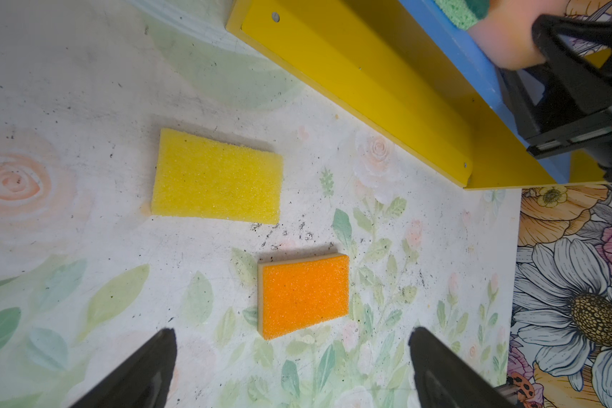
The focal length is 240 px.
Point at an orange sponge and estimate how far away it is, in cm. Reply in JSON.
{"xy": [304, 286], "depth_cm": 26.8}
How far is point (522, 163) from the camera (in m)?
0.415
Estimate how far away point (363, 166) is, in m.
0.342
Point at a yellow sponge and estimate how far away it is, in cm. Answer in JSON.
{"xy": [216, 180], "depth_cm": 21.9}
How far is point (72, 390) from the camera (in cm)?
18.4
